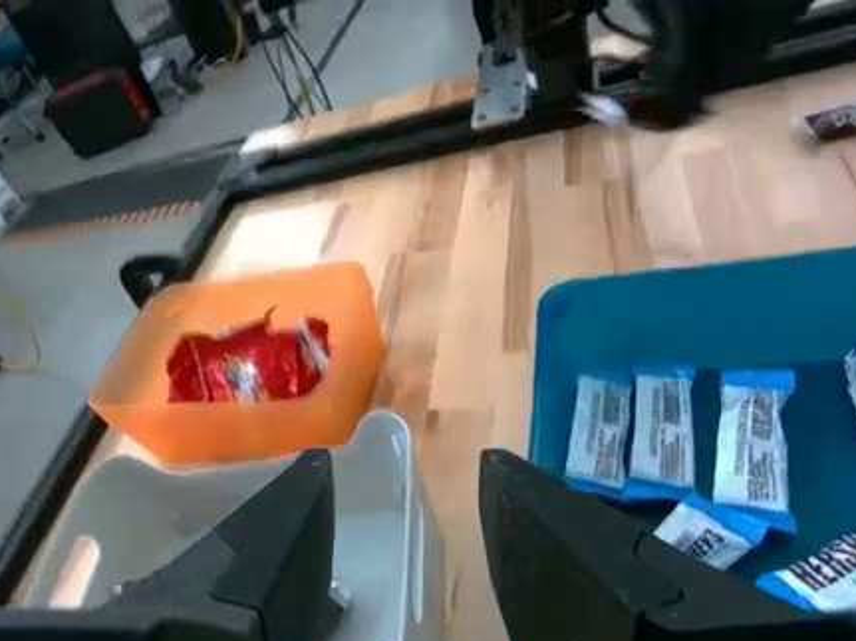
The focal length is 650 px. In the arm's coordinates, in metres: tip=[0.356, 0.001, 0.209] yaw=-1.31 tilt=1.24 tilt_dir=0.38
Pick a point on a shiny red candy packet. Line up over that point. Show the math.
Shiny red candy packet: pixel (257, 364)
Spot straight below the gripper: below the picture
Offset right in the picture ≈ -0.127 m
Offset up in the picture ≈ 0.252 m
Picture right, in the arm's axes = (cos(yaw), sin(yaw)) = (cos(-1.31), sin(-1.31)) = (0.258, -0.966)
Picture up, in the arm's axes = (-sin(yaw), cos(yaw)) = (0.966, 0.258)
Move = offset right · picture right + offset up · picture up = -0.127 · (0.258, -0.966) + 0.252 · (0.966, 0.258) = (0.211, 0.188) m
Goal = tip + move = (0.356, 0.001) + (0.211, 0.188) = (0.567, 0.189) m
Length of the move = √(0.211² + 0.188²) = 0.283 m
Lined up already (within 0.02 m)? 0.283 ≥ 0.02, so no
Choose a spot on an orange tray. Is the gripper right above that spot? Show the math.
Orange tray: pixel (187, 433)
Spot straight below the gripper: below the picture
Offset right in the picture ≈ -0.178 m
Offset up in the picture ≈ 0.216 m
Picture right, in the arm's axes = (cos(yaw), sin(yaw)) = (cos(-1.31), sin(-1.31)) = (0.258, -0.966)
Picture up, in the arm's axes = (-sin(yaw), cos(yaw)) = (0.966, 0.258)
Move = offset right · picture right + offset up · picture up = -0.178 · (0.258, -0.966) + 0.216 · (0.966, 0.258) = (0.163, 0.228) m
Goal = tip + move = (0.356, 0.001) + (0.163, 0.228) = (0.519, 0.229) m
Length of the move = √(0.163² + 0.228²) = 0.280 m
Lined up (within 0.02 m)? 0.280 ≥ 0.02, so no
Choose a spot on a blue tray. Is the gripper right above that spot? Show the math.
Blue tray: pixel (777, 310)
Spot straight below the gripper: below the picture
Offset right in the picture ≈ 0.162 m
Offset up in the picture ≈ 0.193 m
Picture right, in the arm's axes = (cos(yaw), sin(yaw)) = (cos(-1.31), sin(-1.31)) = (0.258, -0.966)
Picture up, in the arm's axes = (-sin(yaw), cos(yaw)) = (0.966, 0.258)
Move = offset right · picture right + offset up · picture up = 0.162 · (0.258, -0.966) + 0.193 · (0.966, 0.258) = (0.228, -0.107) m
Goal = tip + move = (0.356, 0.001) + (0.228, -0.107) = (0.584, -0.106) m
Length of the move = √(0.228² + (-0.107)²) = 0.252 m
Lined up (within 0.02 m)? 0.252 ≥ 0.02, so no
